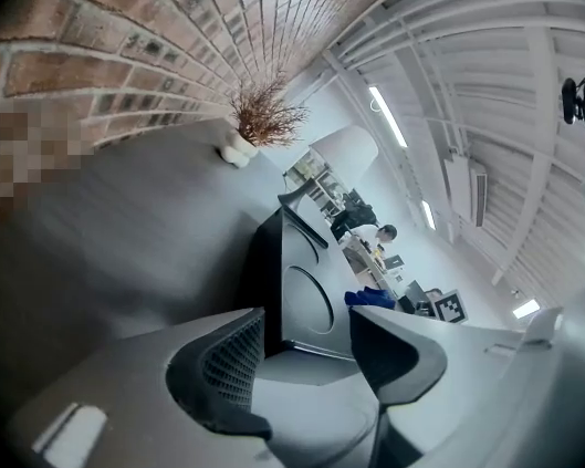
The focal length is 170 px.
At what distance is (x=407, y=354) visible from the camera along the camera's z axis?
2.15 inches

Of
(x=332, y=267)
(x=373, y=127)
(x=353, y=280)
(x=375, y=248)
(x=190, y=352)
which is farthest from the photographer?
(x=373, y=127)

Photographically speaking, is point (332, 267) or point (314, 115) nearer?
point (332, 267)

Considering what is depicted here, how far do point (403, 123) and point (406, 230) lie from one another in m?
2.739

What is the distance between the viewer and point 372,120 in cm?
262.5

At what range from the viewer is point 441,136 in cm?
174.7

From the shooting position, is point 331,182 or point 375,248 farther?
point 331,182

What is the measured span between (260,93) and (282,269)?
41.5 centimetres

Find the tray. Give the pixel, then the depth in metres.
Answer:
(305,291), 0.183 metres

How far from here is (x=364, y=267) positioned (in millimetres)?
2074

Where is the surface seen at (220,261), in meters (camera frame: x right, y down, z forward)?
(-0.097, 0.038, 0.218)

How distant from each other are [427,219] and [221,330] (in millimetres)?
5199

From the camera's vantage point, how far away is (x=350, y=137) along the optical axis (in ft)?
1.438

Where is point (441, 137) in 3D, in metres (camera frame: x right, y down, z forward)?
(2.297, -1.458, 1.762)

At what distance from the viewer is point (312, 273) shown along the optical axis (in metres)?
0.222

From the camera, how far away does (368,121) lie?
2667mm

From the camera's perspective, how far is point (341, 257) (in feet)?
2.347

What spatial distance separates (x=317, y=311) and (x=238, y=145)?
0.430 m
